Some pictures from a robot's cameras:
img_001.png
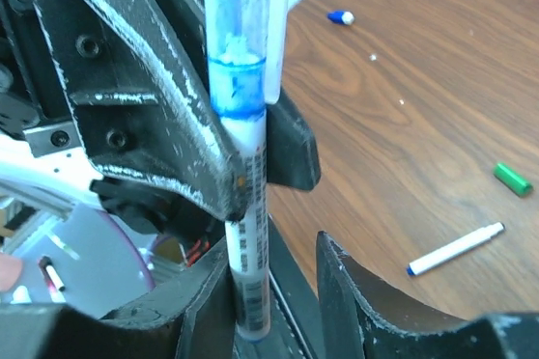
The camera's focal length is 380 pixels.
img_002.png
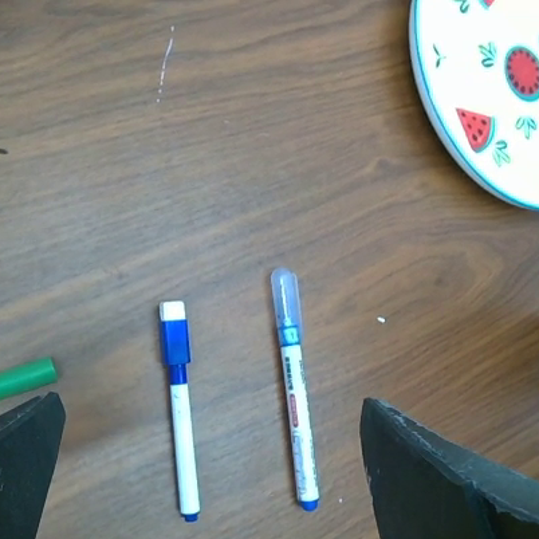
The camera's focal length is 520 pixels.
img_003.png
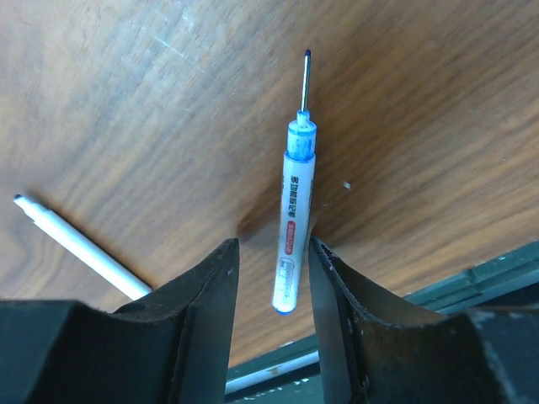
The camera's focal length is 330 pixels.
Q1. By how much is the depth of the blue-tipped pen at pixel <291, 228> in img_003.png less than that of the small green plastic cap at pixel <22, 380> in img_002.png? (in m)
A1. 0.105 m.

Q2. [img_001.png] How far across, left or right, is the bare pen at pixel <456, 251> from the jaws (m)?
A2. Right by 0.146 m.

